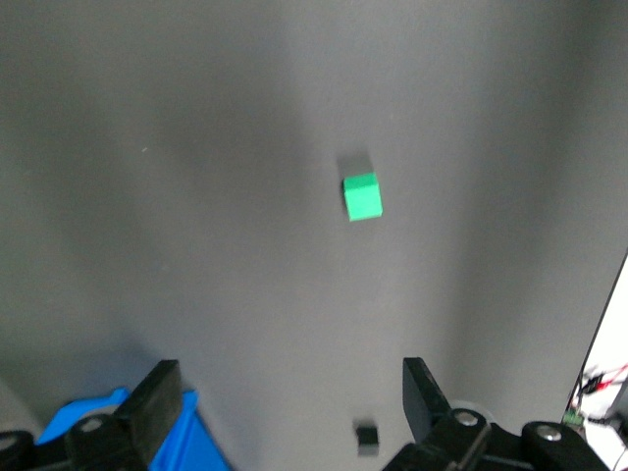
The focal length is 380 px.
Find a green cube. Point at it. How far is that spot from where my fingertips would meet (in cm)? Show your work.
Where the fingertips would meet: at (293, 383), depth ≈ 16.4 cm
Green cube: at (363, 198), depth ≈ 39.4 cm
Forward = object depth - fingertip depth = 39.4 - 16.4 = 23.0 cm
Right of the fingertips ≈ 5.8 cm
Down from the fingertips ≈ -10.5 cm
Distance = sqrt(forward^2 + right^2 + down^2) = sqrt(23.0^2 + 5.8^2 + (-10.5)^2) = 25.9 cm
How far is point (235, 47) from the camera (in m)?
0.355
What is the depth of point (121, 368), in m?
0.596
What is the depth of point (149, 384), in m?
0.128
